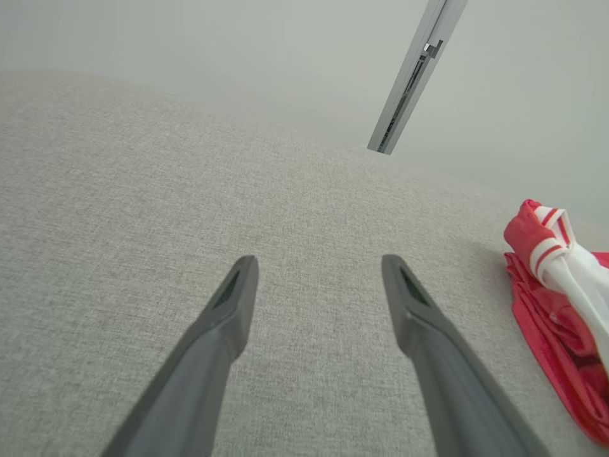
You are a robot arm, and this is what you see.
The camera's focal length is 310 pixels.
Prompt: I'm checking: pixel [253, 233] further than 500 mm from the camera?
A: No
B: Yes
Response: A

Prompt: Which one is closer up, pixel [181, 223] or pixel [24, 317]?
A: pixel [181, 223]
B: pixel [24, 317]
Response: B

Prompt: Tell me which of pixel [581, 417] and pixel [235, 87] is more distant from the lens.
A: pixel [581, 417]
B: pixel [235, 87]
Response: B

